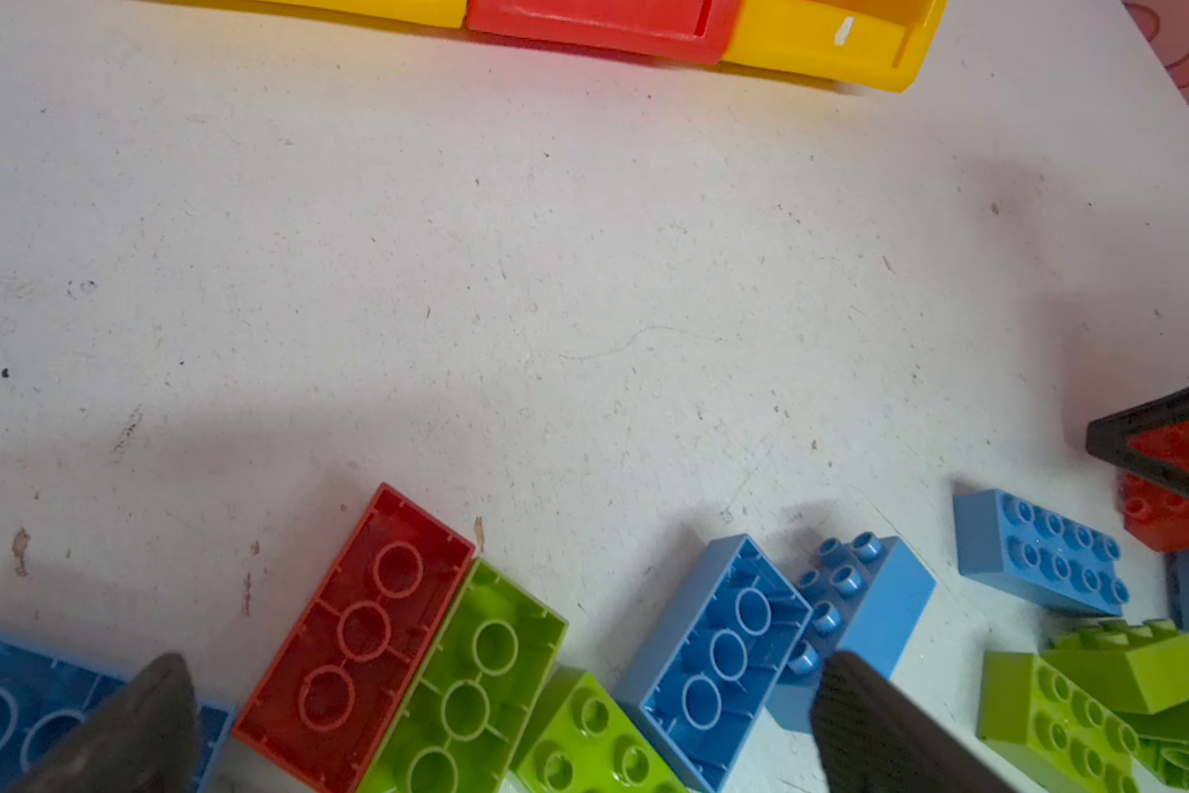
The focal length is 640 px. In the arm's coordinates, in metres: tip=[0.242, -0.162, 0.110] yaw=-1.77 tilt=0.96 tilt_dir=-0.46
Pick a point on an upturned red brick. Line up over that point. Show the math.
Upturned red brick: at (358, 638)
Going straight down, the gripper lands at: (389, 685)
Offset right in the picture ≈ -0.007 m
Offset up in the picture ≈ 0.011 m
Picture right, in the arm's axes = (cos(yaw), sin(yaw)) = (cos(-1.77), sin(-1.77)) = (-0.198, -0.980)
Picture up, in the arm's axes = (-sin(yaw), cos(yaw)) = (0.980, -0.198)
Move = offset right × picture right + offset up × picture up = -0.007 × (-0.198, -0.980) + 0.011 × (0.980, -0.198) = (0.012, 0.005) m
Goal = tip + move = (0.242, -0.162) + (0.012, 0.005) = (0.254, -0.157) m
Distance to move = √(0.012² + 0.005²) = 0.013 m
Lined up before the move (within 0.02 m)? 0.013 < 0.02, so yes
